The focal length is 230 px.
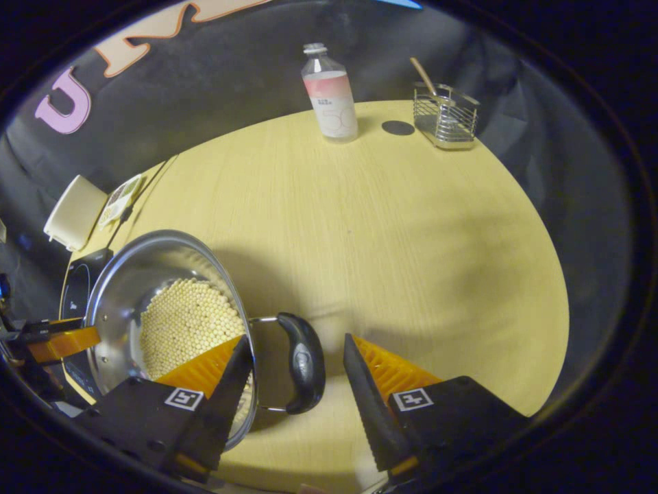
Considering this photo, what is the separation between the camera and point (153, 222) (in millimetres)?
324

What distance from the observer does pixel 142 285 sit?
0.215 metres

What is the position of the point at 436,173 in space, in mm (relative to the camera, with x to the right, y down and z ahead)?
(155, -115, 268)

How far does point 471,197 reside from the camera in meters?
0.244

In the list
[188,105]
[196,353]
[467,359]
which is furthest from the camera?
[188,105]

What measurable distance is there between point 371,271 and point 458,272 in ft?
0.310

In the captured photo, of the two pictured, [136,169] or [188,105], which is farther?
[136,169]

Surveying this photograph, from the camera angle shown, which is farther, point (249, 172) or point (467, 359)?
point (249, 172)

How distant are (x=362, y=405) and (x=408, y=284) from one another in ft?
0.466

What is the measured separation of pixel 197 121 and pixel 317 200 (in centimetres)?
39.3

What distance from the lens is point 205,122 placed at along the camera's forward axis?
1.218 feet

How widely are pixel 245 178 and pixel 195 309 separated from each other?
240 millimetres

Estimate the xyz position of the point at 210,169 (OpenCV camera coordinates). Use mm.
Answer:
(-231, -180, 366)

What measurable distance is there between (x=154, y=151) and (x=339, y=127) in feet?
1.611

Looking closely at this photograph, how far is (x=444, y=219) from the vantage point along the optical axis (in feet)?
0.759

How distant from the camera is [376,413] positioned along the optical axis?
0.064 metres

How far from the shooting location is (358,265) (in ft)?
0.722

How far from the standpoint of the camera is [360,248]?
0.229 meters

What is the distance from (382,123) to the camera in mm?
345

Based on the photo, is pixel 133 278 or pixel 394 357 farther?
pixel 133 278

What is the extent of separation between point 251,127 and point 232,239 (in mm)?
347

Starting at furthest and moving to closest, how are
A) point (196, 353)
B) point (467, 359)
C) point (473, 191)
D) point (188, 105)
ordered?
point (188, 105), point (473, 191), point (196, 353), point (467, 359)

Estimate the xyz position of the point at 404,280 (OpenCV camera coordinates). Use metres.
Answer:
(0.075, 0.037, 0.205)
